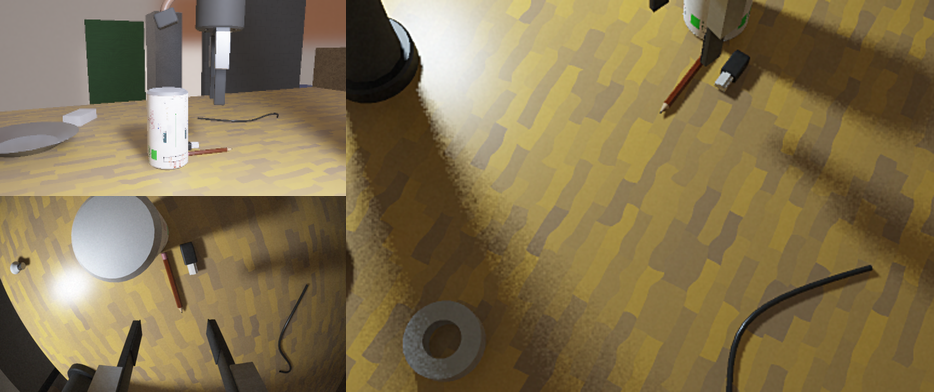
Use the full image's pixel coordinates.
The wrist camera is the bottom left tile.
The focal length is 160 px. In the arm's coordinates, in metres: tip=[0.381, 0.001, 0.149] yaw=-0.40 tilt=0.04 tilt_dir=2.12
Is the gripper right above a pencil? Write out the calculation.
Pencil: at (172, 280)
Spot straight below the gripper: (174, 293)
Gap right in the image ≈ -0.003 m
Gap up in the image ≈ 0.019 m
Image right, in the arm's axes = (cos(yaw), sin(yaw)) = (cos(-0.40), sin(-0.40)) = (0.921, -0.389)
Image up, in the arm's axes = (-sin(yaw), cos(yaw)) = (0.389, 0.921)
Move = gap right · image right + gap up · image up = -0.003 · (0.921, -0.389) + 0.019 · (0.389, 0.921) = (0.005, 0.019) m
New position = tip + move = (0.381, 0.001) + (0.005, 0.019) = (0.386, 0.020) m
Distance to move = √(0.005² + 0.019²) = 0.01965 m
Lined up (within 0.02 m)? 0.01965 < 0.02, so yes
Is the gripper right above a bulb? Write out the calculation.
Bulb: at (17, 267)
Spot straight below the gripper: (174, 293)
Gap right in the image ≈ -0.293 m
Gap up in the image ≈ 0.058 m
Image right, in the arm's axes = (cos(yaw), sin(yaw)) = (cos(-0.40), sin(-0.40)) = (0.921, -0.389)
Image up, in the arm's axes = (-sin(yaw), cos(yaw)) = (0.389, 0.921)
Move = gap right · image right + gap up · image up = -0.293 · (0.921, -0.389) + 0.058 · (0.389, 0.921) = (-0.247, 0.167) m
New position = tip + move = (0.381, 0.001) + (-0.247, 0.167) = (0.134, 0.168) m
Distance to move = √((-0.247)² + 0.167²) = 0.298 m
Lined up (within 0.02 m)? 0.298 ≥ 0.02, so no
